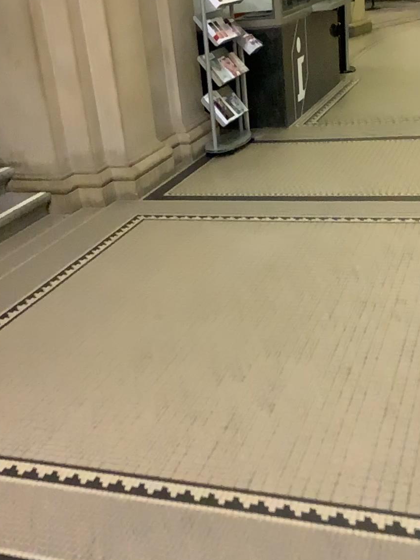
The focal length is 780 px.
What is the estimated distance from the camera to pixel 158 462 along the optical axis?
2.62 meters

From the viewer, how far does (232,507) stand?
238 cm

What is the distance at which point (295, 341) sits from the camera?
332 centimetres

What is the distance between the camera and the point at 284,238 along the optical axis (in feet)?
14.8

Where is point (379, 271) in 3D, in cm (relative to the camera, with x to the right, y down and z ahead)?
(86, -4, 391)

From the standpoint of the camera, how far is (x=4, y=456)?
2752mm

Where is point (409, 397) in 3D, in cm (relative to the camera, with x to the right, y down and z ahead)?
(72, 42, 282)

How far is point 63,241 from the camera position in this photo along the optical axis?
478 centimetres

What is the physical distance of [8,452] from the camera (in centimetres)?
277

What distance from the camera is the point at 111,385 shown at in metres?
3.13

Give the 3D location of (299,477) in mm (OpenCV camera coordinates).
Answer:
(279, 618, 2467)

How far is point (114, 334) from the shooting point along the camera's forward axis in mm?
3563
